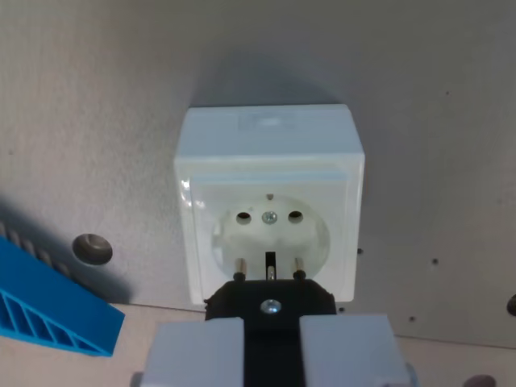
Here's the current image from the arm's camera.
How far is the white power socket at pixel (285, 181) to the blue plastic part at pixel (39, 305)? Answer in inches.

4.8

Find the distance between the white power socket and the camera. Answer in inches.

6.1

